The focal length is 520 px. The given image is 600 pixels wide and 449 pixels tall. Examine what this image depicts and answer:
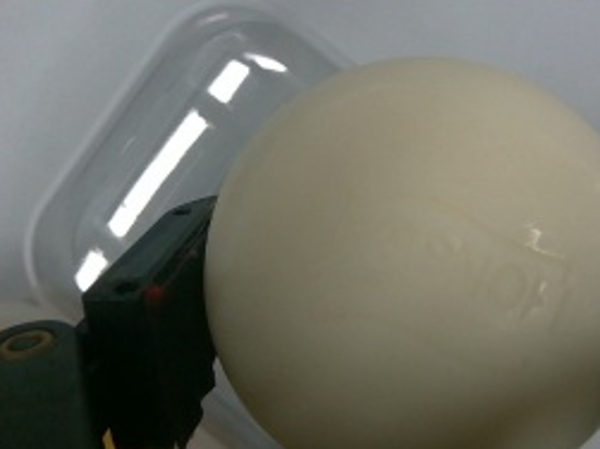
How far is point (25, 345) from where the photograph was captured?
0.235ft

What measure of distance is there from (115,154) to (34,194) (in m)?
0.028

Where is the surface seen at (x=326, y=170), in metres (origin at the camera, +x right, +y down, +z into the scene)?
(0.004, -0.007, 0.071)

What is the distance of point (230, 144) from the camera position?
5.79 inches

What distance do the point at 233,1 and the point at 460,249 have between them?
0.109 m

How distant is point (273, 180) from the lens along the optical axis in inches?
2.92

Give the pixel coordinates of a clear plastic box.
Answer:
(156, 168)

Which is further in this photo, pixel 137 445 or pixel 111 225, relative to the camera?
pixel 111 225

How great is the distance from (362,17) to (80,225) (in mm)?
99

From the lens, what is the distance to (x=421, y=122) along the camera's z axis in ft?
0.222

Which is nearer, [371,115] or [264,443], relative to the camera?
[371,115]

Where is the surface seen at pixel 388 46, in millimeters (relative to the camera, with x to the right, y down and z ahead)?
(24, -48, 136)

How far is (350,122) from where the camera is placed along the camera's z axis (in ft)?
0.232

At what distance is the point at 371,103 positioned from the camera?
70mm

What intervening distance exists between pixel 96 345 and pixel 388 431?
0.040 meters

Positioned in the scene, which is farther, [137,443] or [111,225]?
[111,225]

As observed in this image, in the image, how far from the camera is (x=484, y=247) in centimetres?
6.5

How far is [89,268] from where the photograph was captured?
6.24 inches
